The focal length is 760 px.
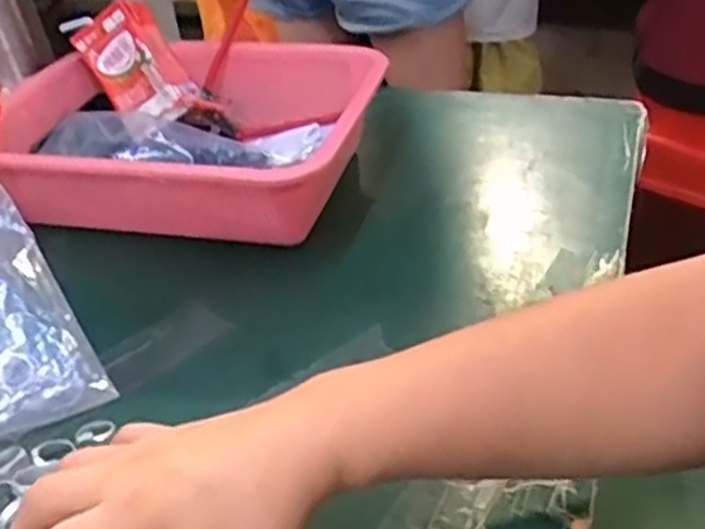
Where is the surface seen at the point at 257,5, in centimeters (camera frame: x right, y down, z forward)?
(-14.8, -40.3, 119.4)

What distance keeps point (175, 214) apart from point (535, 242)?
256mm

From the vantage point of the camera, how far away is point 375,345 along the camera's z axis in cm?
47.3

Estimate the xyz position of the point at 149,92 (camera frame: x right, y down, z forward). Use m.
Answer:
(-0.173, -0.147, 0.657)

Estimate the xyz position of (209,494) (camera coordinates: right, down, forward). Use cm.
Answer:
(-5.4, 8.8, 29.4)

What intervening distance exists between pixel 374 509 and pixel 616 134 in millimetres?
414

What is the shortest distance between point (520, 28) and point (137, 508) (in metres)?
1.180

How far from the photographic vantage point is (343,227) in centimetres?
57.1

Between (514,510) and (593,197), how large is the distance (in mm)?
291

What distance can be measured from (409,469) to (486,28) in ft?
3.791

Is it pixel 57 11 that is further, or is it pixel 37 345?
pixel 57 11

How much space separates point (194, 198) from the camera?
529 millimetres

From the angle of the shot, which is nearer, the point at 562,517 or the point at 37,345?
the point at 562,517

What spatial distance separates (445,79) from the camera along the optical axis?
3.837 ft

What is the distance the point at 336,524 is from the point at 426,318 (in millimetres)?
222

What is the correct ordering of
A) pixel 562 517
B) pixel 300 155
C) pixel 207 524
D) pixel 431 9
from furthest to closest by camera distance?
pixel 431 9 → pixel 300 155 → pixel 562 517 → pixel 207 524

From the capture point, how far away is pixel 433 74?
3.811ft

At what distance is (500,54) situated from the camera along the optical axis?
1.264 m

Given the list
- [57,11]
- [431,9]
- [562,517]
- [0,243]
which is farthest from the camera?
[57,11]

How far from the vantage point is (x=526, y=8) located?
1.256m

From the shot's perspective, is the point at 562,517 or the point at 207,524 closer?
the point at 207,524

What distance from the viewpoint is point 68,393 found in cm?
45.0

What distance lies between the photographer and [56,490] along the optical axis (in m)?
0.320
